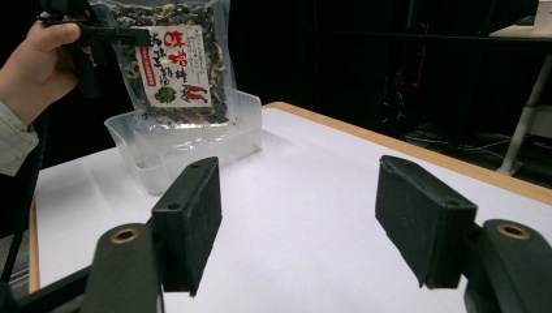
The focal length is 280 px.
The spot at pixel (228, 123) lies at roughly 462 mm from the camera.
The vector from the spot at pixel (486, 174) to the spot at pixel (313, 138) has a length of 279 mm.
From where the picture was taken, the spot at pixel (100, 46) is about 396 mm away.
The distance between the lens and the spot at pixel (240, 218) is 361 mm.
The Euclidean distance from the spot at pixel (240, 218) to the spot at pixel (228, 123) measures 170 mm.
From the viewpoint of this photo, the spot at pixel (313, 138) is 545 mm away.
